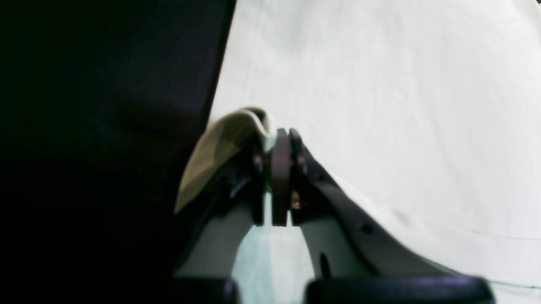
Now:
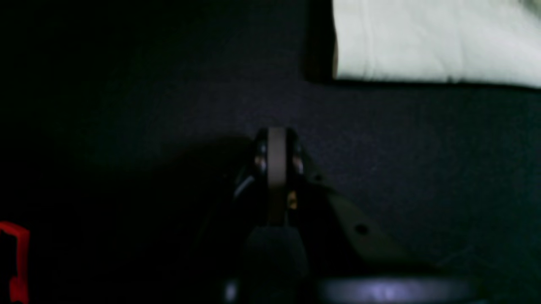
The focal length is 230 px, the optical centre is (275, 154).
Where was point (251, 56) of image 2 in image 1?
[70, 260]
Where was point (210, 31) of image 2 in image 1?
[14, 214]
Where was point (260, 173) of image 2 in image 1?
on the gripper
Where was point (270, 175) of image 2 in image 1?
moved
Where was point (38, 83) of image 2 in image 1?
out of view
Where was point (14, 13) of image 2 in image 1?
out of view
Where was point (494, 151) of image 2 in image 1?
out of view
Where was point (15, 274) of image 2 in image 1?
out of view
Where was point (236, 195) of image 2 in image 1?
on the gripper
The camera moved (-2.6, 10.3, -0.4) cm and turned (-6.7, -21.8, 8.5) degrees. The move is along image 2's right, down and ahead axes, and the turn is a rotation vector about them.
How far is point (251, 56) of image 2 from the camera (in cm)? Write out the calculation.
In image 1: (70, 260)
Lens distortion: small
Corrected for the turn = (70, 260) rotated by (6.7, 21.8, -8.5) degrees = (207, 228)
Shift in y = 228 - 56 = 172 px
Pixels from centre = 228 - 154 = 74 px
Depth = (focal length × move down - pixels from centre × move ahead) / shift = (230 × 10.3 - 74 × (-0.4)) / 172 = (2369 - (-29.6)) / 172 = 2398.6 / 172 = 13.9 cm
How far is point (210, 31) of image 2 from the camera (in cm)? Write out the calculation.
In image 1: (14, 214)
Lens distortion: too large to triangulate
Estimated depth ≈ 14.2 cm
